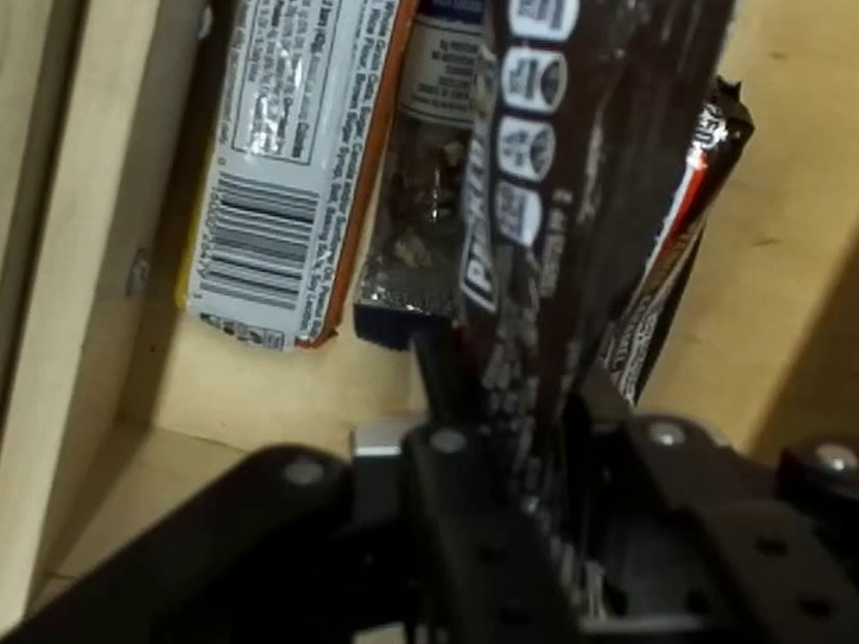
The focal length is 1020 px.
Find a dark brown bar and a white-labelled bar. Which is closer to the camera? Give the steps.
Dark brown bar: at (598, 102), depth ≈ 11.4 cm
White-labelled bar: at (297, 102), depth ≈ 23.4 cm
Depths: 11.4 < 23.4
Answer: dark brown bar
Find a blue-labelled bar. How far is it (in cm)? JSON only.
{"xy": [439, 53], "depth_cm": 23.8}
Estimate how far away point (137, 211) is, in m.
0.21
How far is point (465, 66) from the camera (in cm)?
23.8
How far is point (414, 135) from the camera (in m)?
0.25
